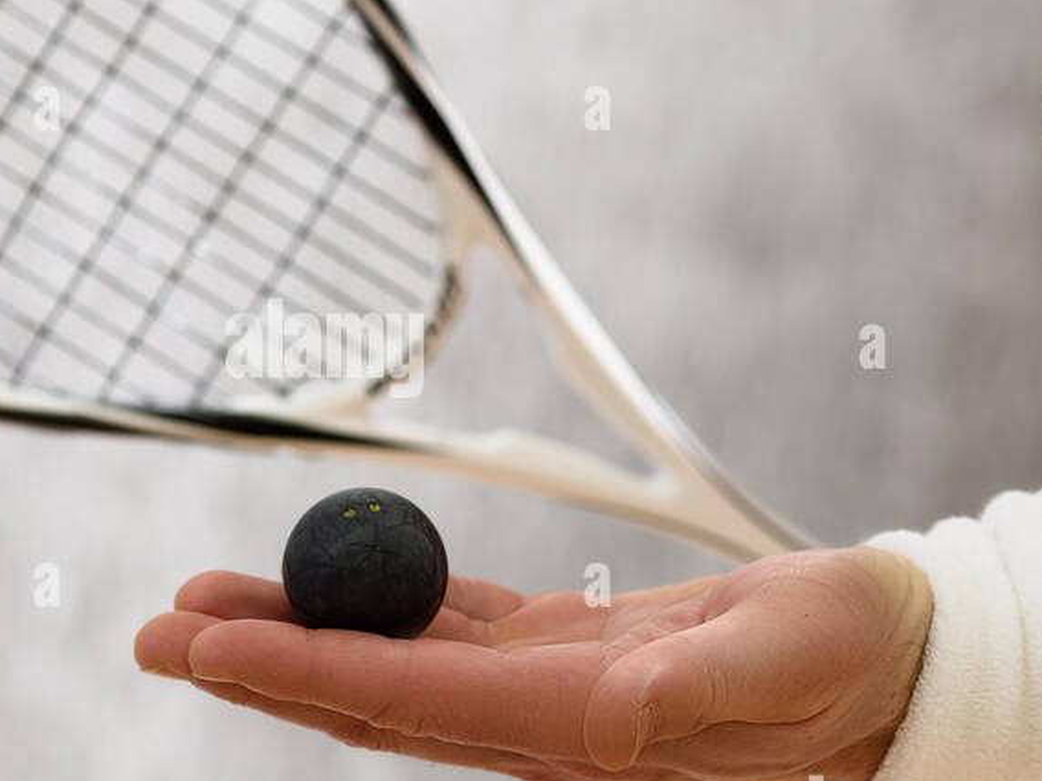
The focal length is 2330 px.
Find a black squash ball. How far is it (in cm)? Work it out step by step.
Pixel: (365, 565)
Endpoints: (285, 554), (446, 578)
Size in pixels = sqrt((446 - 285)^2 + (578 - 554)^2) = 163 px
Actual size ≈ 3.8 cm
Depth = focal length * actual size / size in pixels = 2330 * 3.8 / 163 = 54.3 cm
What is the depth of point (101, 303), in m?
0.891
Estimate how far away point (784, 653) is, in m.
0.508
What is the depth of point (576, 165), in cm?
91.2
